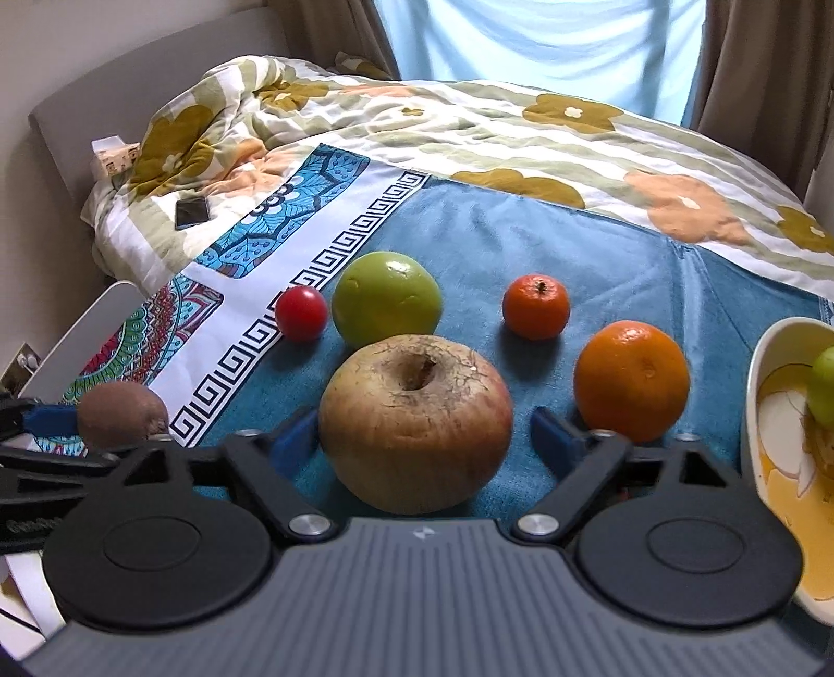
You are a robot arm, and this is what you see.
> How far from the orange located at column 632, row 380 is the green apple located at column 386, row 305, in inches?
Looks like 4.6 inches.
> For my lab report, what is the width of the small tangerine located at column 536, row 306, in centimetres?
Approximately 3.8 centimetres.
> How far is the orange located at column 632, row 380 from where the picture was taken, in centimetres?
14.5 centimetres from the camera.
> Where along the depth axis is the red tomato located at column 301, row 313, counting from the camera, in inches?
I'd say 8.3 inches.
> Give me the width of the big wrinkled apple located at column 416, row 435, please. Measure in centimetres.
Best guess: 6.2 centimetres.
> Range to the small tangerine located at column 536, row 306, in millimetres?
It's 197 millimetres away.
